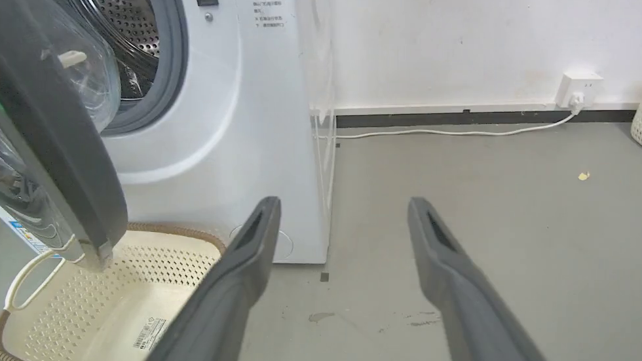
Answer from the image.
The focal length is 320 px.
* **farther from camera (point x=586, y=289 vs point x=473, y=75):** Point x=473, y=75
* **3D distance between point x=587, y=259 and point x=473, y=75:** 54 centimetres
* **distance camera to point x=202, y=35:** 37 centimetres
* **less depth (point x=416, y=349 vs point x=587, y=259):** Point x=416, y=349
